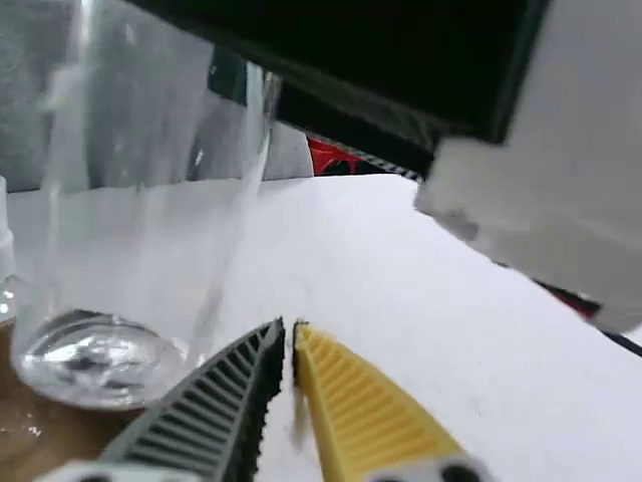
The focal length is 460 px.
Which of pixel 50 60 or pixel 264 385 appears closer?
pixel 264 385

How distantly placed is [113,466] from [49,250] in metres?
0.293

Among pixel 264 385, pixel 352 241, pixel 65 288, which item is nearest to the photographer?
pixel 264 385

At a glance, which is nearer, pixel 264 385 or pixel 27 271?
pixel 264 385

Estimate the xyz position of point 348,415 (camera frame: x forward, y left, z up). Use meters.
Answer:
(0.094, -0.007, -0.036)

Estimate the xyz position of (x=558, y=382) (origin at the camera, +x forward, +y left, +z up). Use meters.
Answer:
(0.362, -0.195, -0.114)

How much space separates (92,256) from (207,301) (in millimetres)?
87

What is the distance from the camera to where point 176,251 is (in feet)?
1.164

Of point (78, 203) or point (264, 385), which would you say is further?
point (78, 203)

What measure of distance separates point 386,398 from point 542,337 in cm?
35.9

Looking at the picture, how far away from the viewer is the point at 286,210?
44.0cm

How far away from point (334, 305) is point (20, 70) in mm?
312

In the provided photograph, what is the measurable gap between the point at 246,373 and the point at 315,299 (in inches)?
9.89

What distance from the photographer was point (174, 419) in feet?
0.279

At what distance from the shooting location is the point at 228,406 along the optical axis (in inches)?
3.61

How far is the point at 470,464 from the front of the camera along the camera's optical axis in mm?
76

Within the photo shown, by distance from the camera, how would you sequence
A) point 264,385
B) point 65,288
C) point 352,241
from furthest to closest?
point 352,241
point 65,288
point 264,385

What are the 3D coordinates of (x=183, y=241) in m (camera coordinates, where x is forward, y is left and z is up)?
(0.367, 0.104, -0.003)

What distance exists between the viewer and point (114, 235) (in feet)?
1.140

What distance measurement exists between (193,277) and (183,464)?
0.271m

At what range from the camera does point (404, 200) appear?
52.9 centimetres

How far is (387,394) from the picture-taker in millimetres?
98

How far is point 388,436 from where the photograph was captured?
8.6 centimetres
